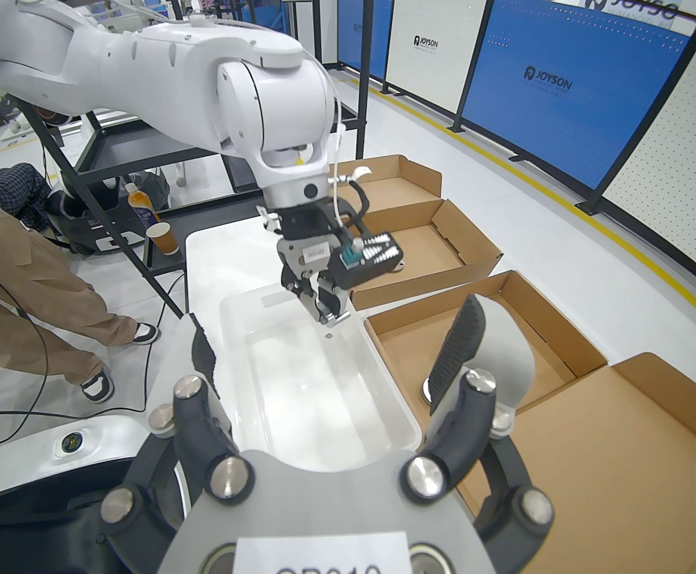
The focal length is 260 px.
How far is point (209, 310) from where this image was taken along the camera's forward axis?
48.9 centimetres

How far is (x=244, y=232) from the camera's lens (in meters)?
0.638

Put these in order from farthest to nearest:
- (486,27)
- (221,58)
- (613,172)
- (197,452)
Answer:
1. (486,27)
2. (613,172)
3. (221,58)
4. (197,452)

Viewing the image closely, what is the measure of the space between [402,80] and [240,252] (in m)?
3.264

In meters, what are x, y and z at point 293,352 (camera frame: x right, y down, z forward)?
(-0.075, 0.121, 0.445)

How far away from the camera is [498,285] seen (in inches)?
20.38

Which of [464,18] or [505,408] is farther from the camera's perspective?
[464,18]

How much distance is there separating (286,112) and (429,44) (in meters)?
3.146

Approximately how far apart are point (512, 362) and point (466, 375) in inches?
0.60

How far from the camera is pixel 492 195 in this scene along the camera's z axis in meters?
1.794

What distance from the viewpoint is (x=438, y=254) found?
0.592 m

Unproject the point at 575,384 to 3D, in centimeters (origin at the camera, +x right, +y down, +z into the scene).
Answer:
(33.5, 14.4, 35.0)

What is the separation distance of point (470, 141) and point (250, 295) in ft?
8.856

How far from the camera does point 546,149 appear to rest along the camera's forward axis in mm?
1853

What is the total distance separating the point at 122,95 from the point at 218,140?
4.38 inches

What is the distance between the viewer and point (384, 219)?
2.126 ft

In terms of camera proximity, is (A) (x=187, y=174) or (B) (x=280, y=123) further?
(A) (x=187, y=174)

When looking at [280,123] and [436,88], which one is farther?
[436,88]

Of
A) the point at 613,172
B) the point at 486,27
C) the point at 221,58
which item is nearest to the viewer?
the point at 221,58

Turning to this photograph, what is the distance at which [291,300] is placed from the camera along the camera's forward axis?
0.505 m

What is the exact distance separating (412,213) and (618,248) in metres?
1.680

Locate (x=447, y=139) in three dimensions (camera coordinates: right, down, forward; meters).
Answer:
(1.025, -1.317, 2.380)

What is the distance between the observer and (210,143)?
10.53 inches
